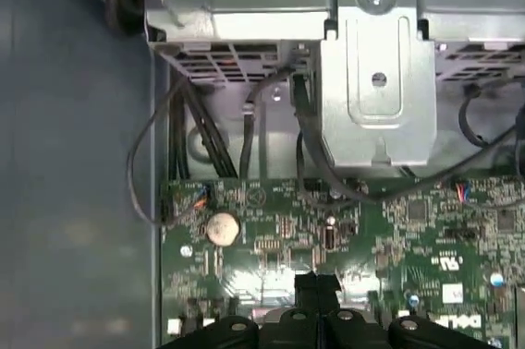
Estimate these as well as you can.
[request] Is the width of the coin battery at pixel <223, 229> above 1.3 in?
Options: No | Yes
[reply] No
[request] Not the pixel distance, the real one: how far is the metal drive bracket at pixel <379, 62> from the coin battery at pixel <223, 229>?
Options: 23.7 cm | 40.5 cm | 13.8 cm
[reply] 13.8 cm
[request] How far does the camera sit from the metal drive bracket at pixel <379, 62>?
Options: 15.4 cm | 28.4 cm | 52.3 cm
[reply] 15.4 cm
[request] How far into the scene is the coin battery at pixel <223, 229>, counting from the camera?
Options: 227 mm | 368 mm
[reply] 227 mm
